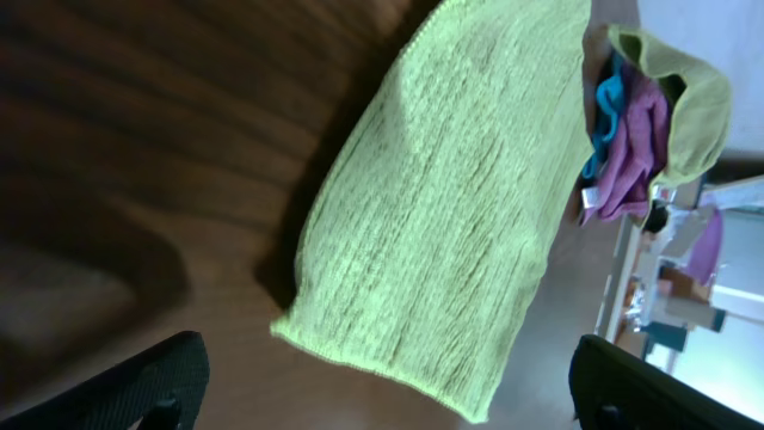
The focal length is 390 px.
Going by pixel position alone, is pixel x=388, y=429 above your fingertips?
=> no
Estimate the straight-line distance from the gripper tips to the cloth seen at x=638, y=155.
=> 44.9 centimetres
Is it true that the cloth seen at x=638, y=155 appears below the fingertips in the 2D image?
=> no
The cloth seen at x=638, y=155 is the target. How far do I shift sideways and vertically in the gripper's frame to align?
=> right 28.2 centimetres, down 5.7 centimetres
